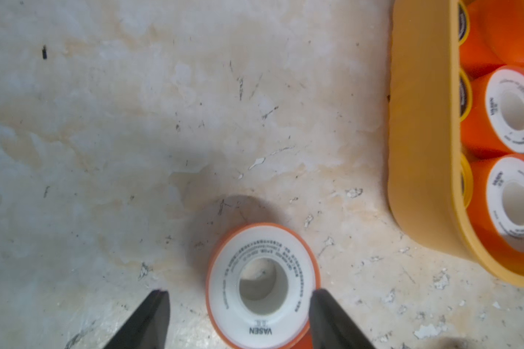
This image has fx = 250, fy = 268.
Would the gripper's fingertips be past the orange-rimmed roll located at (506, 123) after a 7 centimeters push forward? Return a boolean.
false
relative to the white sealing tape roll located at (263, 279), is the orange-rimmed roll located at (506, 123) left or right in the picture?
right
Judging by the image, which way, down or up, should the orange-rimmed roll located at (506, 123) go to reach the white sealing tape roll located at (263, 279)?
down
